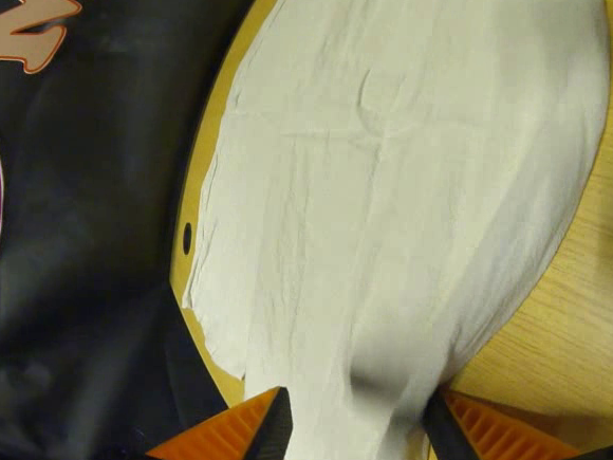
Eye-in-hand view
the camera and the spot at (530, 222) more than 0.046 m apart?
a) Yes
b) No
a

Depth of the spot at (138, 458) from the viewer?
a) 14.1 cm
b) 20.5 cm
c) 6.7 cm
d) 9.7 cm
c

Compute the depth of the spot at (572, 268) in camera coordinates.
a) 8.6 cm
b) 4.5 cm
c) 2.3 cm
a

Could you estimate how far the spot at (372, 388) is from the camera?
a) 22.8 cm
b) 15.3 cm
b

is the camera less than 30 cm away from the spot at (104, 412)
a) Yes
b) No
b

